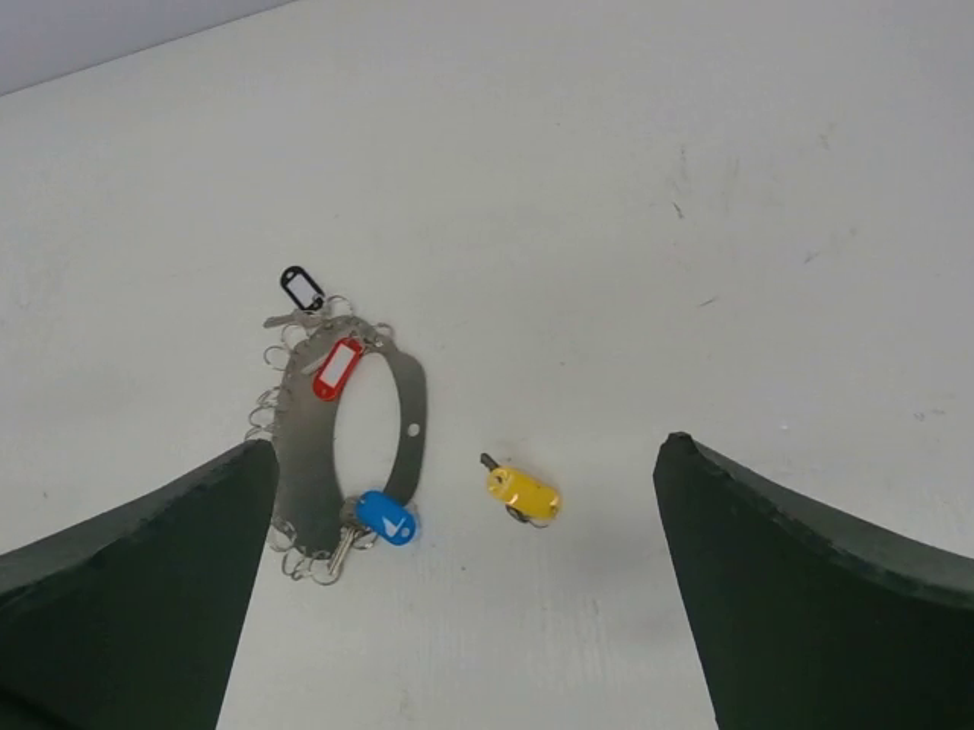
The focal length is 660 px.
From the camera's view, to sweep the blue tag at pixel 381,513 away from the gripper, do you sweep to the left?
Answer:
yes
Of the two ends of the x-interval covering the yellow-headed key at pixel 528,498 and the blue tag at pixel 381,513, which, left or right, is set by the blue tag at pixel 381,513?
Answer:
left
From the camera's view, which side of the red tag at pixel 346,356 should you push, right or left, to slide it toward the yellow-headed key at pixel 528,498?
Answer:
left
